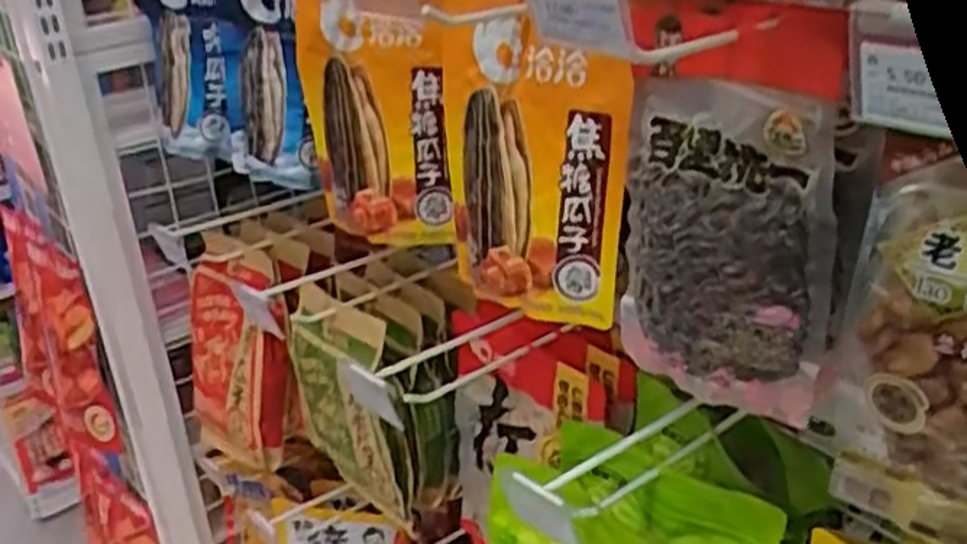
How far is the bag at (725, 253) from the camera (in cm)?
53.6
